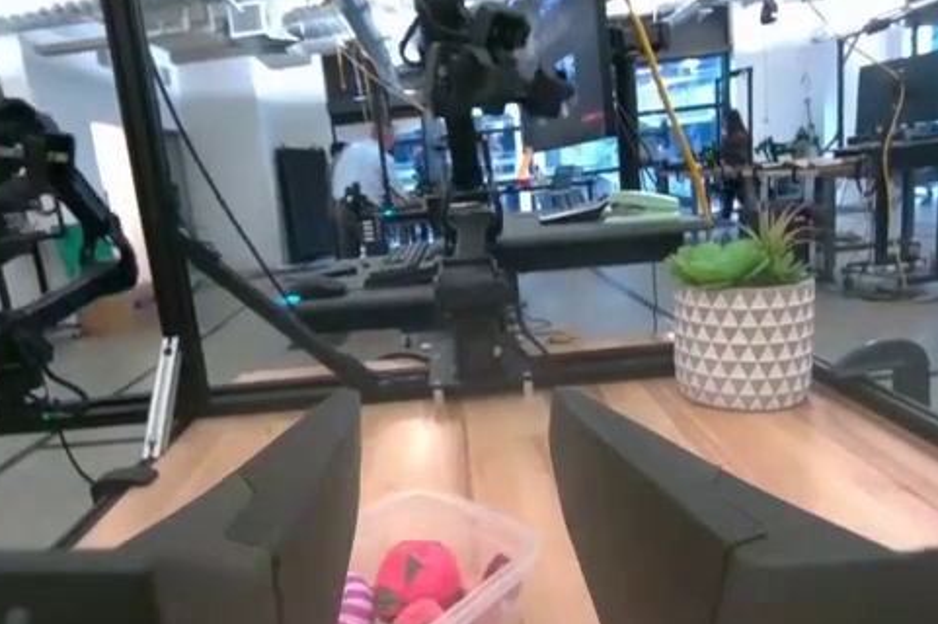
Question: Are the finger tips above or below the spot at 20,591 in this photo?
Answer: above

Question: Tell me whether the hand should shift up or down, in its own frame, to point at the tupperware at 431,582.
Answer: down

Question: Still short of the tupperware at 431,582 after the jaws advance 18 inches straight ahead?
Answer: no

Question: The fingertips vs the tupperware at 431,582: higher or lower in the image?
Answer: higher

